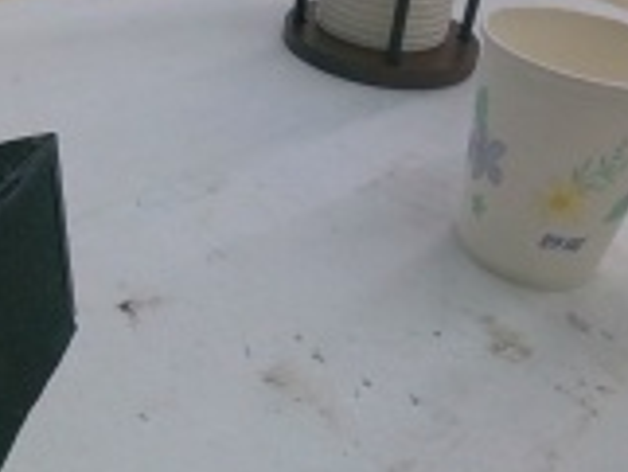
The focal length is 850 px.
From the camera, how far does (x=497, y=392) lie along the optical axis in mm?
249

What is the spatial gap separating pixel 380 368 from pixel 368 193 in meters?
0.100

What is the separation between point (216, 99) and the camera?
0.381 metres

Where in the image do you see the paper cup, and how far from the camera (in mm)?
[567, 173], 264 mm

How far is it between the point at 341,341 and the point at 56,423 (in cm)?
8.5

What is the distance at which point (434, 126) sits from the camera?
1.285 ft

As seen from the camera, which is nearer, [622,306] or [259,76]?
[622,306]

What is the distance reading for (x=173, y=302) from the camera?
26.1 cm

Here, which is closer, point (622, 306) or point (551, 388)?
point (551, 388)

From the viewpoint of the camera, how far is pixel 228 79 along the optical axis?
15.82 inches

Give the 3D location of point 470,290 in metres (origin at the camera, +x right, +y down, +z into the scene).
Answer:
(0.053, 0.018, 0.289)

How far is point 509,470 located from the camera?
22.5 centimetres

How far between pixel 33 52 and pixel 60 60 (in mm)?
15

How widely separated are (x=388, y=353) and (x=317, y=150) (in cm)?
12.4

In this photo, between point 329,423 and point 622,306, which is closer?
point 329,423

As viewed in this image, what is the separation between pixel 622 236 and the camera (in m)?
0.334

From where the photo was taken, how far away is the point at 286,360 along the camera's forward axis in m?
0.246

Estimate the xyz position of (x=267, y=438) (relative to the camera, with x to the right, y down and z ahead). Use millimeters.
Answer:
(-12, 52, 222)
